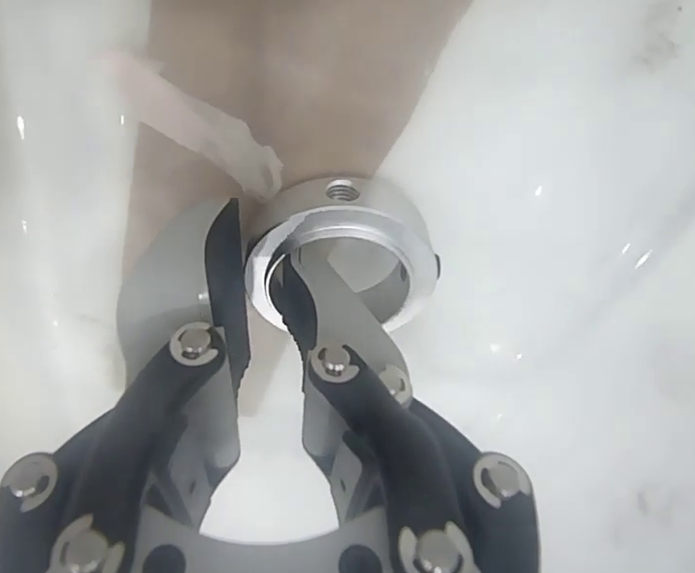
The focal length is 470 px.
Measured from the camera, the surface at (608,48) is 106 mm away.
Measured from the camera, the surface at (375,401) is 87 mm away.
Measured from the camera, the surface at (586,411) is 200 mm away.
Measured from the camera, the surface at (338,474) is 94 mm away.
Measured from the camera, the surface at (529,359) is 181 mm away.
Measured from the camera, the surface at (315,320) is 110 mm away.
